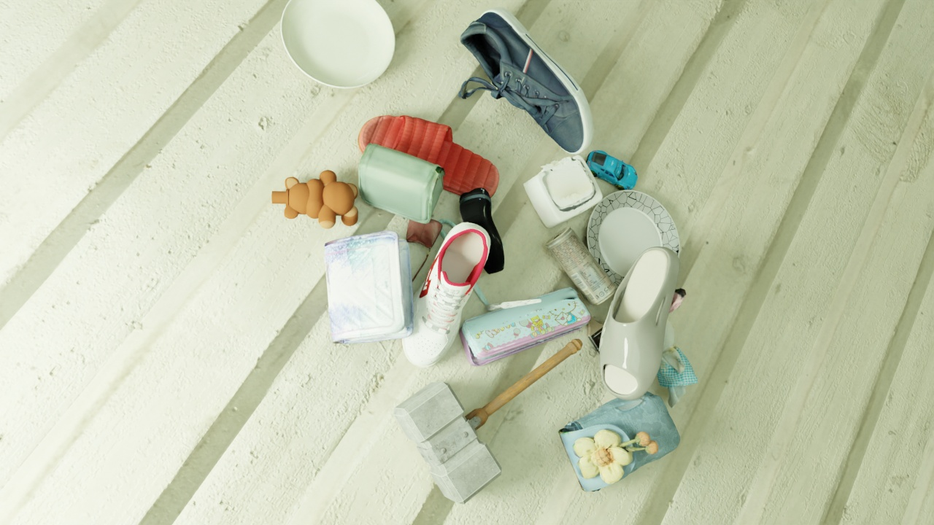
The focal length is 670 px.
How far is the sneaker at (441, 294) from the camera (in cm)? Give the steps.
Edge pixels: (473, 223), (415, 366)
Real size parallel to the image plane ≈ 23.3 cm
Size in pixels = √((473 - 415)² + (366 - 223)²) = 154 px
Depth = focal length × real size / size in pixels = 670 × 23.3 / 154 = 101.4 cm
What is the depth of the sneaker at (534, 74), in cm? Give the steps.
Edge pixels: (459, 40), (589, 107)
Real size parallel to the image plane ≈ 24.8 cm
Size in pixels = √((589 - 459)² + (107 - 40)²) = 146 px
Depth = focal length × real size / size in pixels = 670 × 24.8 / 146 = 113.8 cm
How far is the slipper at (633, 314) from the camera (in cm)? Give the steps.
Edge pixels: (651, 248), (621, 399)
Real size parallel to the image plane ≈ 25.1 cm
Size in pixels = √((651 - 621)² + (399 - 248)²) = 154 px
Depth = focal length × real size / size in pixels = 670 × 25.1 / 154 = 109.2 cm
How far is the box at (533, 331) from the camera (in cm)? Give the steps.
Edge pixels: (463, 347), (583, 302)
Real size parallel to the image plane ≈ 20.8 cm
Size in pixels = √((583 - 463)² + (347 - 302)²) = 128 px
Depth = focal length × real size / size in pixels = 670 × 20.8 / 128 = 108.9 cm
